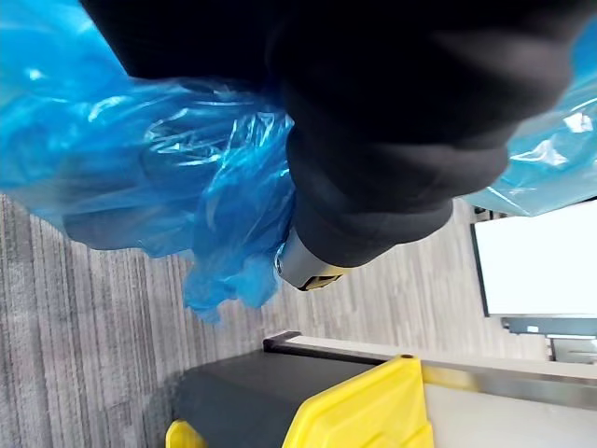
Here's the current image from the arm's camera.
(1) Which one is closer to the lens, pixel (557,312) or pixel (25,179), in this image?
Solution: pixel (25,179)
(2) So how far away from us is pixel (91,242) in this picture (inches)? Roughly is fine. Number only.
Solution: 6
(3) From the camera's point of view, is pixel (437,194) or pixel (329,390) farther away?
Solution: pixel (329,390)
(4) how far is it pixel (417,155) to pixel (25,179)
Give it in inches. Roughly is fine. Number only.
Solution: 7
(5) How distant is pixel (305,97) from pixel (91,242) (inches)? Roughly is fine. Number only.
Solution: 6
(6) What distance separates pixel (557,312) from pixel (437,194) (inches)? Roughly is fine. Number only.
Solution: 84
